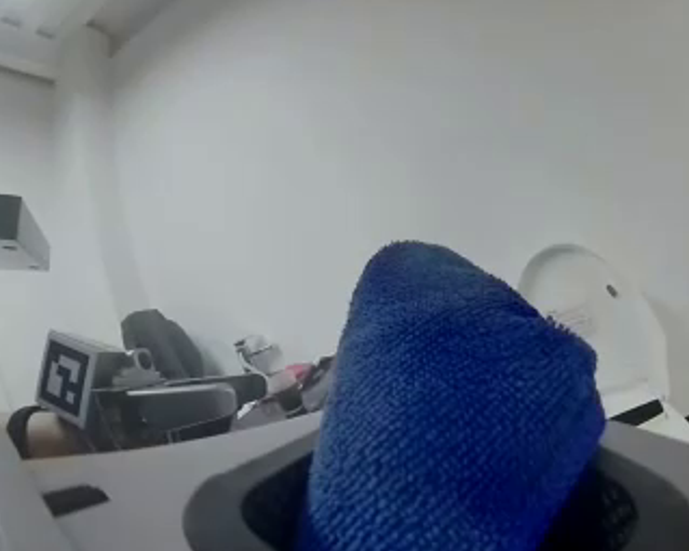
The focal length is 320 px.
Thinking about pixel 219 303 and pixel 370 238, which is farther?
pixel 219 303

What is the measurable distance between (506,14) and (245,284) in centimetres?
134.3

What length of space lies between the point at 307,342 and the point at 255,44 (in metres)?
1.137

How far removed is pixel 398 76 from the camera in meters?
0.948

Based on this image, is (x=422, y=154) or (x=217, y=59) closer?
(x=422, y=154)

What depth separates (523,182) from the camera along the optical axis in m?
0.863

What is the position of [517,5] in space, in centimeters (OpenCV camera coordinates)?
(53.1, -92.0, 76.9)

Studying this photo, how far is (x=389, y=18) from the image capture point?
92.6cm

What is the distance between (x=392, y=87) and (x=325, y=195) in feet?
1.395

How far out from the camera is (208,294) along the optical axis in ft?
4.359

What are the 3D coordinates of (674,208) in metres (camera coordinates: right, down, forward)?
(1.053, -0.190, 0.690)

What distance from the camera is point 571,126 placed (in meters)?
0.779

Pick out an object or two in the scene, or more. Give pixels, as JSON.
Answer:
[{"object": "folded blue cloth", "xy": [446, 435]}]

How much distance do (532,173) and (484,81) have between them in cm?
34.5

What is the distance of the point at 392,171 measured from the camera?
1004 millimetres

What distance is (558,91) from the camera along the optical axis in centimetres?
77.5

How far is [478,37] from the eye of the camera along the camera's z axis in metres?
0.836

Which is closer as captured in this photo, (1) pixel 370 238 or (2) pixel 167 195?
(1) pixel 370 238
